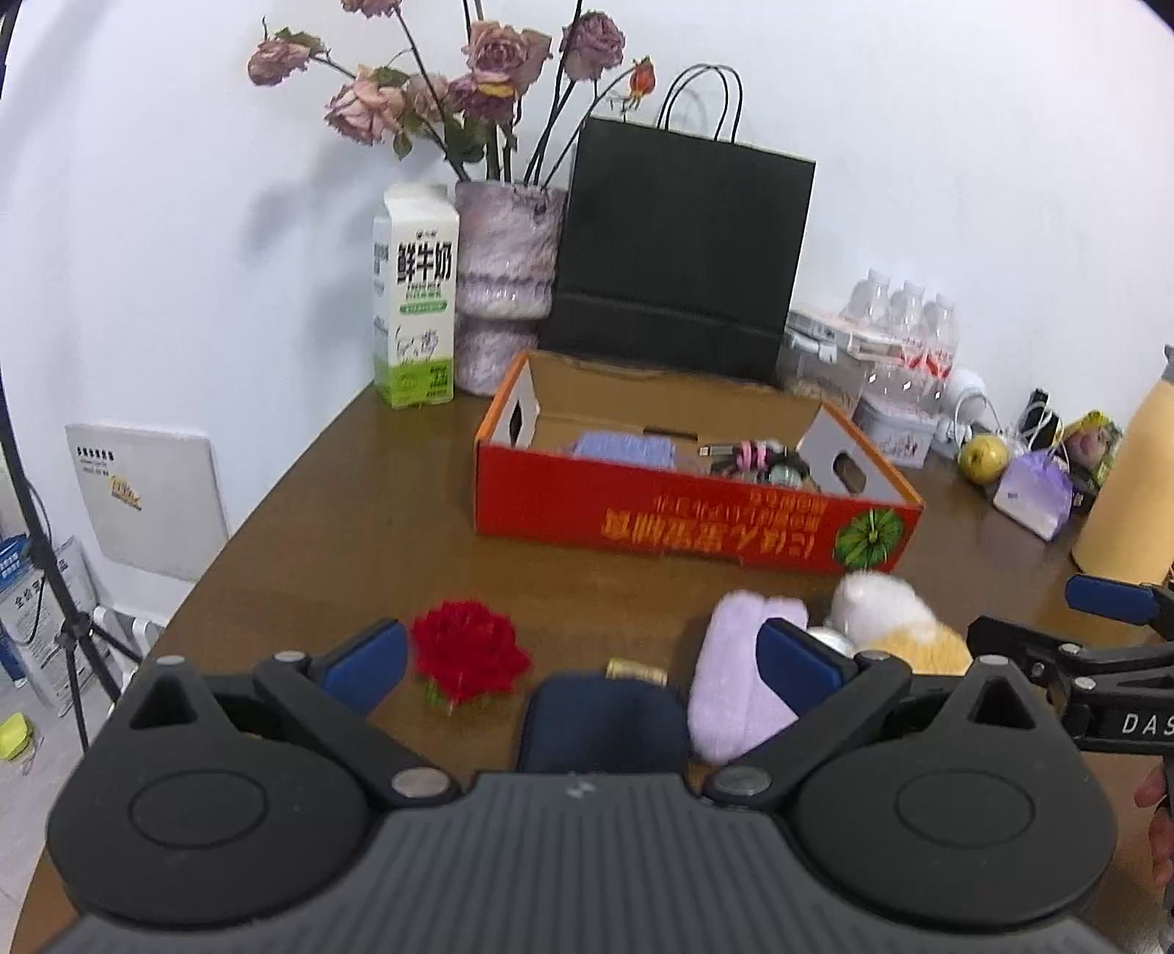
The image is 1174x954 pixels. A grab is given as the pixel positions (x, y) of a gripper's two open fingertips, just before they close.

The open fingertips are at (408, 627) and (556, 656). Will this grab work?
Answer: Yes

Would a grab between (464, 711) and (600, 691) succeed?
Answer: No

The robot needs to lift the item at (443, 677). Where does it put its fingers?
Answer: [[403, 703], [522, 639]]

